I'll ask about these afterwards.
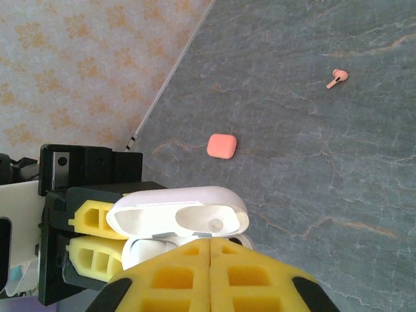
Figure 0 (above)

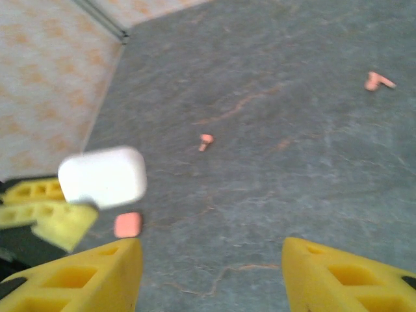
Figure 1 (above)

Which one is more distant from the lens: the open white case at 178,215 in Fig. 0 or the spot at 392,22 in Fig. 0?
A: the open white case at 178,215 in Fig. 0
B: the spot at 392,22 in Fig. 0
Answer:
B
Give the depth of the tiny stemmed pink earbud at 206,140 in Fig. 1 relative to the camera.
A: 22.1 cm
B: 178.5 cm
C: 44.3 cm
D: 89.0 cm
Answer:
C
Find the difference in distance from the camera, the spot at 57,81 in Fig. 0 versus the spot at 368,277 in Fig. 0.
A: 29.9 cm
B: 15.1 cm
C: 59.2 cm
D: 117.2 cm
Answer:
A
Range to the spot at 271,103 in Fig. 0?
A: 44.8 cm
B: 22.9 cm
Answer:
A
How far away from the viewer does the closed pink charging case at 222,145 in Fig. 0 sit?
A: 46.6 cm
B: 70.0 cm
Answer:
A
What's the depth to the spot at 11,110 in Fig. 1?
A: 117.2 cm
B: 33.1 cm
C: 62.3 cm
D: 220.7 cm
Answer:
C
